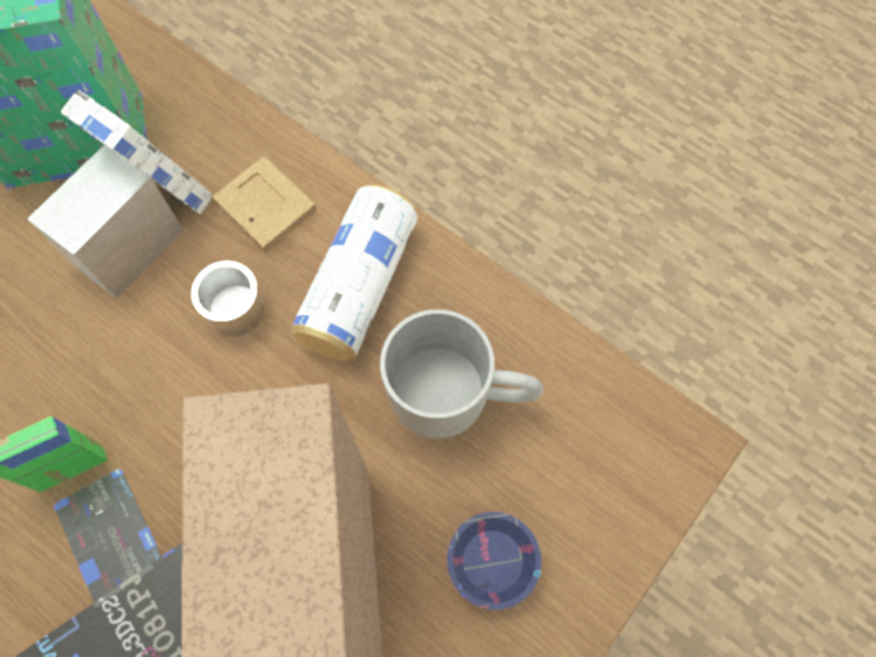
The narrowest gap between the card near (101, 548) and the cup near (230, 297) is 127 millimeters.
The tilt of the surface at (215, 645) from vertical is 90 deg.
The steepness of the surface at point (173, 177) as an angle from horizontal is 90 deg.
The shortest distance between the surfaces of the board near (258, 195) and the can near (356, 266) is 36 millimeters.
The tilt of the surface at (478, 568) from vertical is 90 deg.
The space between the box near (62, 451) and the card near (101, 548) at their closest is 10 millimeters.
